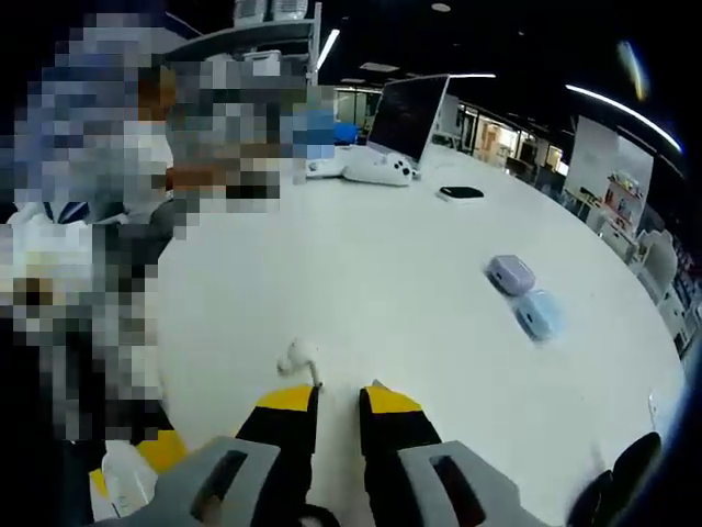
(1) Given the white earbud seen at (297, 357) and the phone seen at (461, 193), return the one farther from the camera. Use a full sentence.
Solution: As for the white earbud seen at (297, 357) and the phone seen at (461, 193), the farther away is the phone.
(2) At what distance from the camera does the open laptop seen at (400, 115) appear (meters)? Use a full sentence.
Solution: Seen from the camera, the open laptop seen at (400, 115) lies at a depth of 0.476 meters.
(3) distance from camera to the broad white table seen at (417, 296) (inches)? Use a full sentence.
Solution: The broad white table seen at (417, 296) has a depth from the camera of 7.3 inches.
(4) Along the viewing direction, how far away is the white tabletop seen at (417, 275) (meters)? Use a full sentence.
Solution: From the lens, the white tabletop seen at (417, 275) is about 0.207 meters away.
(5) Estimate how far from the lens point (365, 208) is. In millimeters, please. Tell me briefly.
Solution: The distance between the lens and point (365, 208) is 316 millimeters.
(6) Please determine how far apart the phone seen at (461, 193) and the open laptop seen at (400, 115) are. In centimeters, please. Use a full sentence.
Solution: A straight line from the phone seen at (461, 193) to the open laptop seen at (400, 115) would be 28.7 centimeters long.
